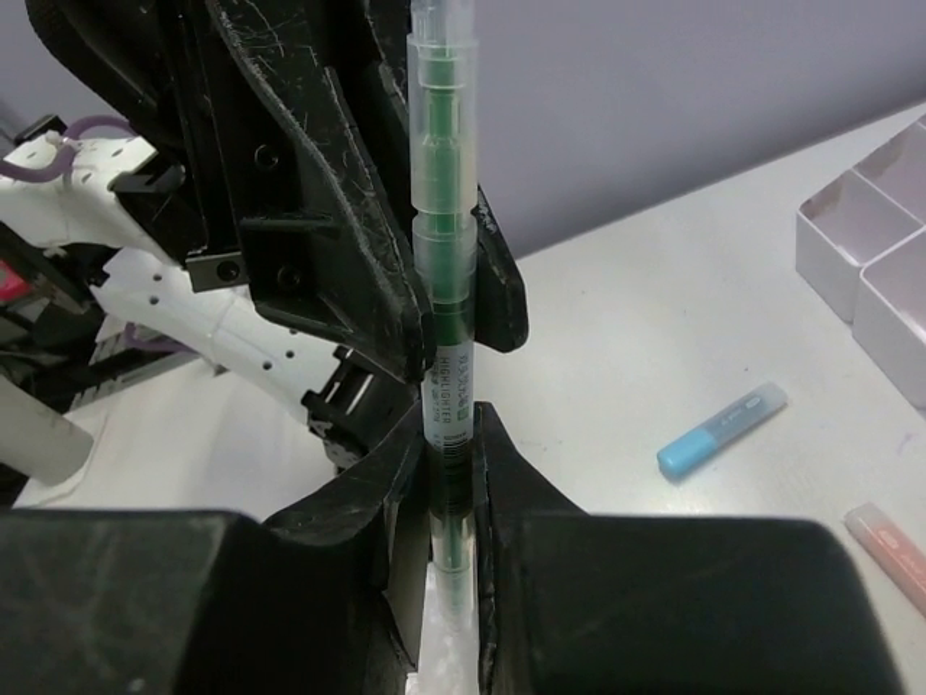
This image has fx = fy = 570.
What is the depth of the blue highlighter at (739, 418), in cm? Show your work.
Real size ≈ 12.2 cm
Endpoints: (662, 470), (782, 390)
Apparent size = √((782 − 662)² + (470 − 390)²) = 144 px
Distance from the camera = focal length × real size ÷ apparent size = 570 × 12.2 ÷ 144 = 48.3 cm
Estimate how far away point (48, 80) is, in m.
0.522
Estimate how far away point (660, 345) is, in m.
0.547
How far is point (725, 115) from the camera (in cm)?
66.7
